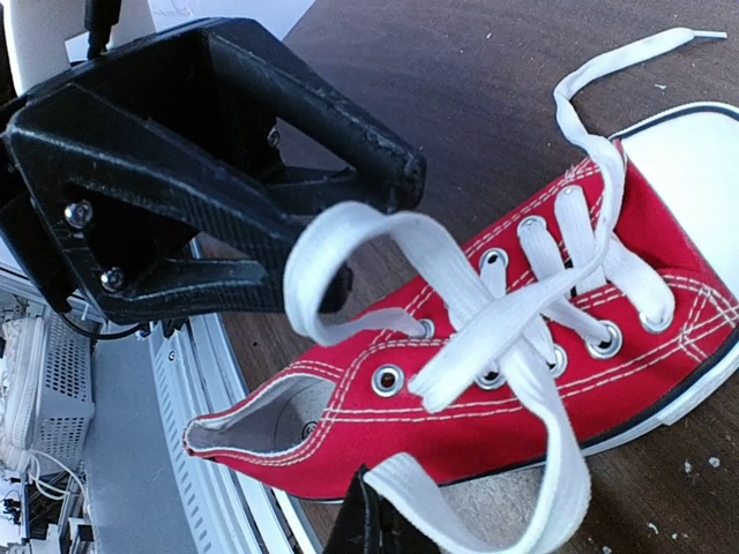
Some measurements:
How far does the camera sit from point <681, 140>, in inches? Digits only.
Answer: 3.4
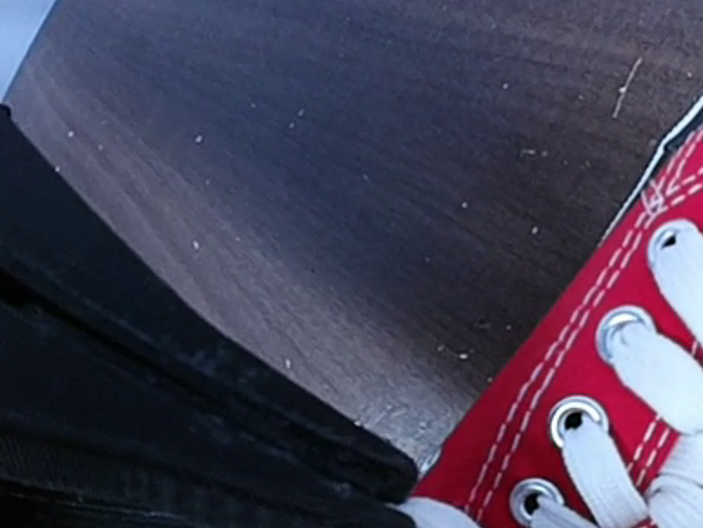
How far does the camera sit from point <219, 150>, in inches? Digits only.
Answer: 9.5
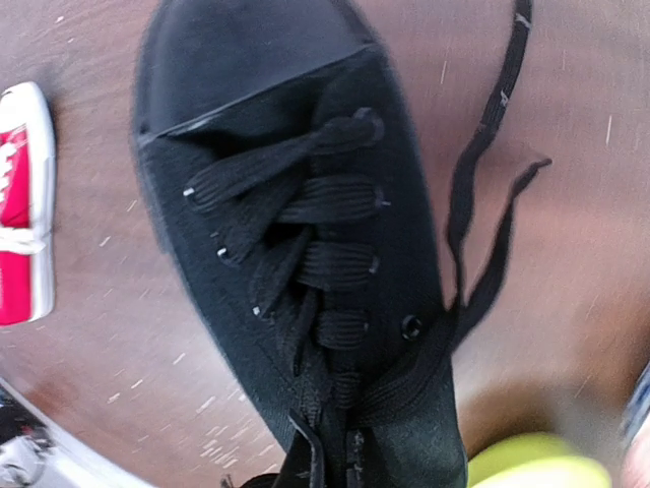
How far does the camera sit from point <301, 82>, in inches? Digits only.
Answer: 3.1
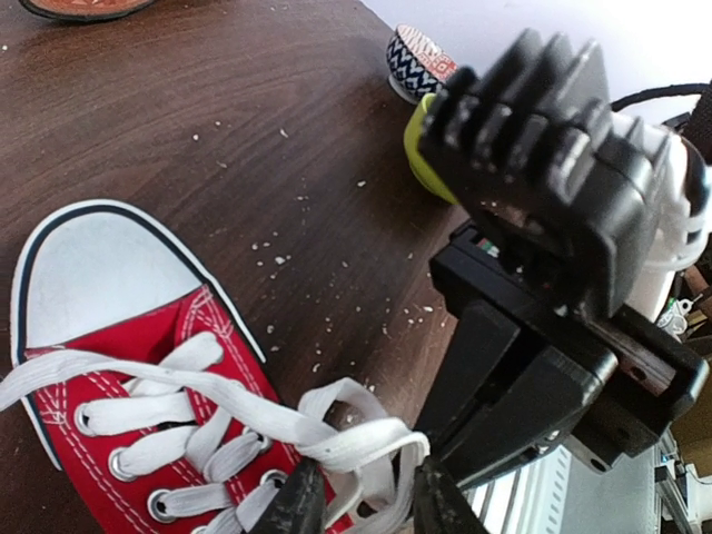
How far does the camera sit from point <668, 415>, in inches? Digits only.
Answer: 3.3
